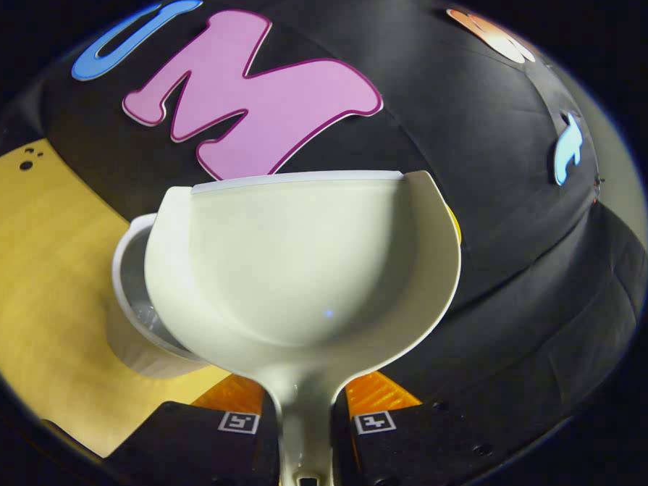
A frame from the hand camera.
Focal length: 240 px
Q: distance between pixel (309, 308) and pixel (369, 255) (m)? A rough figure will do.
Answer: Roughly 0.05 m
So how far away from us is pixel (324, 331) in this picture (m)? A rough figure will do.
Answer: Roughly 0.13 m
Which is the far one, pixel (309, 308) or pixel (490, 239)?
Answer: Pixel (490, 239)
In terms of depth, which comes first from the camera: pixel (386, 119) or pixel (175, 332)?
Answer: Pixel (175, 332)
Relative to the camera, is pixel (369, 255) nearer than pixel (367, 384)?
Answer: No
